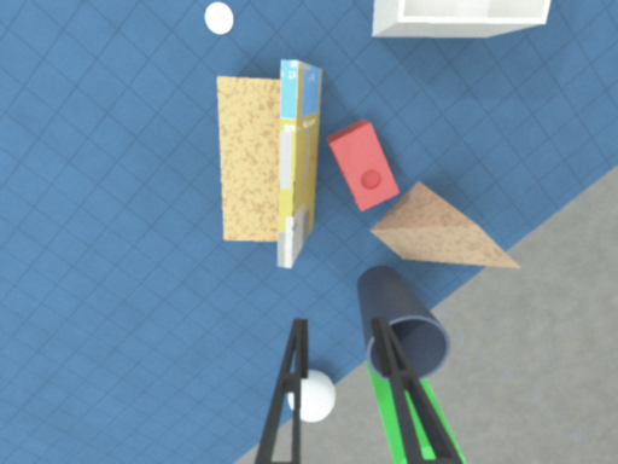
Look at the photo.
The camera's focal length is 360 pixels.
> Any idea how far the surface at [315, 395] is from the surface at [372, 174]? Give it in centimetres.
23.5 cm
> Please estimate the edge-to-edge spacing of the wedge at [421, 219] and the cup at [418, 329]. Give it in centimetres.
1.4 cm
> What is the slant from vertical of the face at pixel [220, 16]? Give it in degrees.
90°
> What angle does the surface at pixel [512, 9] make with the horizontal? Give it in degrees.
90°
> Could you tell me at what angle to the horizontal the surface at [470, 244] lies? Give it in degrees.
60°
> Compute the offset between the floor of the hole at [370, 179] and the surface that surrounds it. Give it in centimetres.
0.7 cm
